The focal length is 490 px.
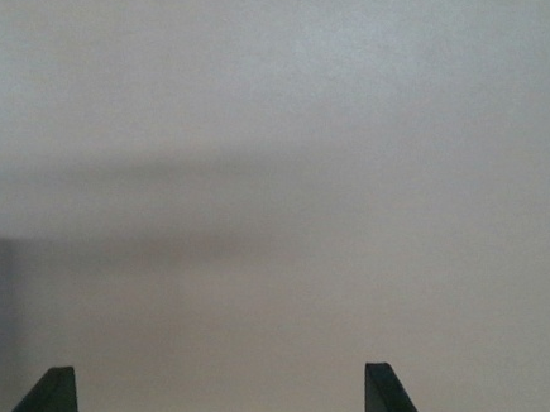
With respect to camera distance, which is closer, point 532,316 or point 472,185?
point 472,185

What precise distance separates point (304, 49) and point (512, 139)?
265mm

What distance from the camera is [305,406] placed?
0.67 m

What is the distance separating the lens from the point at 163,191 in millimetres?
595

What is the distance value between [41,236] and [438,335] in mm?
523

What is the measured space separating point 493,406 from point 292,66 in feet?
1.69

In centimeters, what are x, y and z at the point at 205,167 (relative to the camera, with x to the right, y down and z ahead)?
(-8.4, -4.7, 58.8)

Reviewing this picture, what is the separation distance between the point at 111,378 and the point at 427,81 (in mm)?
555

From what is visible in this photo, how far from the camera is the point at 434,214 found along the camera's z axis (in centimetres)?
60.1

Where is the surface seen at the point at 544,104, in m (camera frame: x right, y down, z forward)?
(0.309, -0.117, 0.570)

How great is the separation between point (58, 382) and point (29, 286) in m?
0.56

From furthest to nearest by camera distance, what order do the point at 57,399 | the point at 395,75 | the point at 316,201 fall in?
the point at 316,201
the point at 395,75
the point at 57,399

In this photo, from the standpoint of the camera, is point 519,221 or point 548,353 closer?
point 519,221

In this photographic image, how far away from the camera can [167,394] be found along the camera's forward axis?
0.66 metres

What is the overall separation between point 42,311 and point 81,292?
6.2cm

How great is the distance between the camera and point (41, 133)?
1.898 feet

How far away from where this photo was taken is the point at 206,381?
25.86 inches

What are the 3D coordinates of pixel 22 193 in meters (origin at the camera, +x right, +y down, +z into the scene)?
(-0.317, -0.015, 0.597)

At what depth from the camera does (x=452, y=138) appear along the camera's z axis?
57.9 centimetres

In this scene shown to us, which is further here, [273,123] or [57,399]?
[273,123]

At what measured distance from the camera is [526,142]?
580 millimetres

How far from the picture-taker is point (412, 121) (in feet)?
1.89

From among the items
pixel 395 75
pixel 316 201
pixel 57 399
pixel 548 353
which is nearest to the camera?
pixel 57 399
